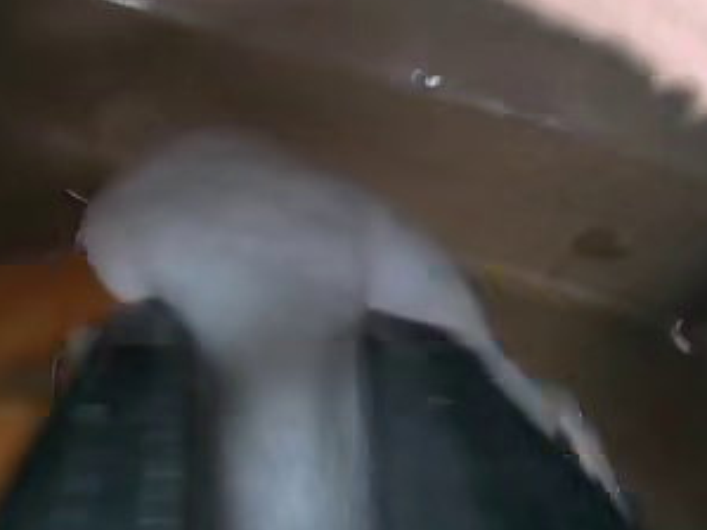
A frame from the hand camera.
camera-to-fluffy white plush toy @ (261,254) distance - 9.9 cm
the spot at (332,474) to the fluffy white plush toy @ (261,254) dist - 2.5 cm
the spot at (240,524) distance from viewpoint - 8.2 cm
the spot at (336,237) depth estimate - 10.5 cm
